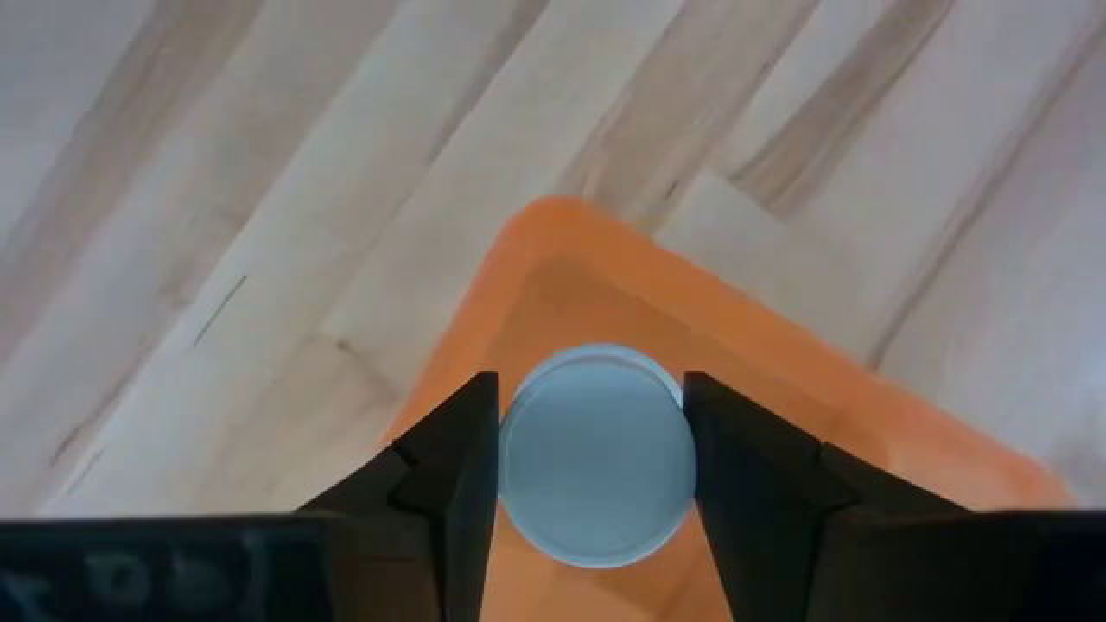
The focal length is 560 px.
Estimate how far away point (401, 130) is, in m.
0.22
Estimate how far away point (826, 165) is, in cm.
21.9
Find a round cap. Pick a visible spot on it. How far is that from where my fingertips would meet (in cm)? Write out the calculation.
Where the fingertips would meet: at (603, 405), depth ≈ 10.9 cm
Round cap: at (597, 446), depth ≈ 9.5 cm
Ahead = object depth − fingertip depth = 9.5 − 10.9 = -1.4 cm
Right of the fingertips ≈ -0.2 cm
Down from the fingertips ≈ 0.4 cm
Straight-line distance = √(ahead² + right² + down²) = √((-1.4)² + (-0.2)² + 0.4²) = 1.5 cm
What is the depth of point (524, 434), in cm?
9.7
